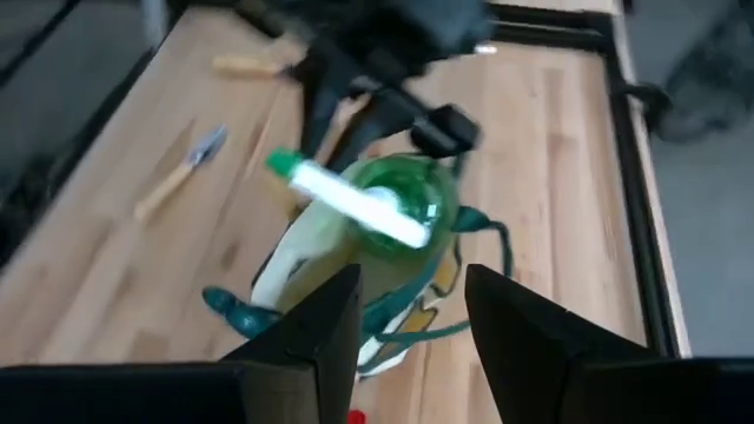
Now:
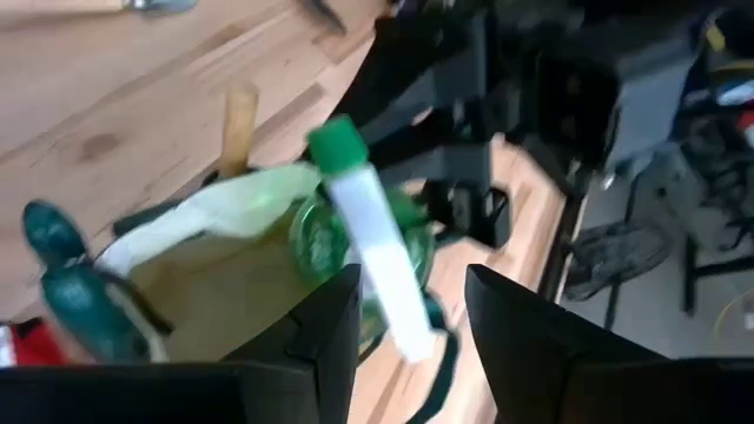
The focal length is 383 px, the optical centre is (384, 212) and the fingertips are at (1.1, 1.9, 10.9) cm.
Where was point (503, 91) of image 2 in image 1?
[374, 59]
